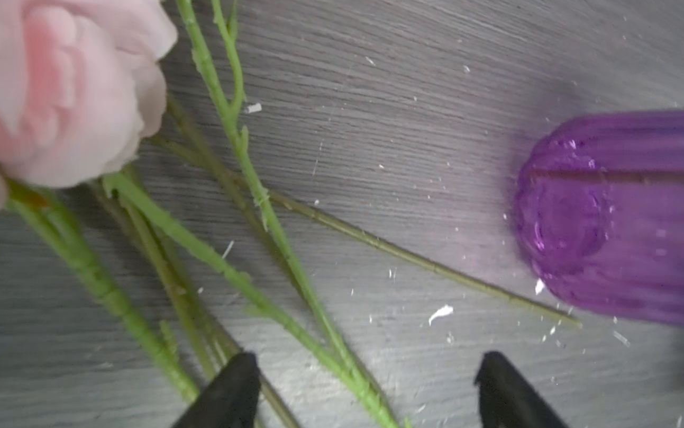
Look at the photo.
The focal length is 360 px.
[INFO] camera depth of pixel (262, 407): 16.1 centimetres
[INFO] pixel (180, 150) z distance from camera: 13.9 centimetres
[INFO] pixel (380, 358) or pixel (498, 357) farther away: pixel (380, 358)
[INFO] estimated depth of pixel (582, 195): 17.0 centimetres
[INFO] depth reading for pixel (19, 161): 7.0 centimetres
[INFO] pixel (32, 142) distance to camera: 6.9 centimetres
